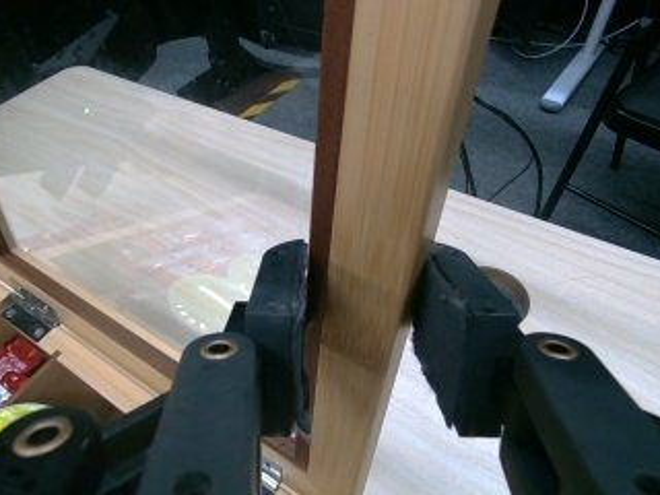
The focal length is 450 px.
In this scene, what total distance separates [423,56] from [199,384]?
0.183 ft

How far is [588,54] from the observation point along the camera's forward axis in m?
1.589

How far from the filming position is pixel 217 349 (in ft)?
0.229

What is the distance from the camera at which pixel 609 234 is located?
44.24 inches

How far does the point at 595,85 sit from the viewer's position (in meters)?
1.534

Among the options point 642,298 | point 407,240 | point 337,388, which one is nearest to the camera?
point 407,240

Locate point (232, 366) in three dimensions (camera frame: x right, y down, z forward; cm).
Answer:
(-1.4, 1.7, 6.5)

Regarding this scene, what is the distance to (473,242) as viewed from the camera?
1.089 feet

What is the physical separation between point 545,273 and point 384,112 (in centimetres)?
28.2

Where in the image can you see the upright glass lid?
(388, 155)

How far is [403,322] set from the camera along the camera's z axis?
9.2 centimetres

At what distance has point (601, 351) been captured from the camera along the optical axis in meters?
0.273

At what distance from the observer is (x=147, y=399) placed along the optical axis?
18.9 cm

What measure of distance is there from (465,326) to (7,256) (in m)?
0.250

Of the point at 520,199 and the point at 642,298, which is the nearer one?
the point at 642,298

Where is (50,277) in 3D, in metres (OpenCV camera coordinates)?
(-0.145, 0.016, 0.228)

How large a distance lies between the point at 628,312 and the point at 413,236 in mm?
277

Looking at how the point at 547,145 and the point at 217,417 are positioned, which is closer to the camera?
the point at 217,417
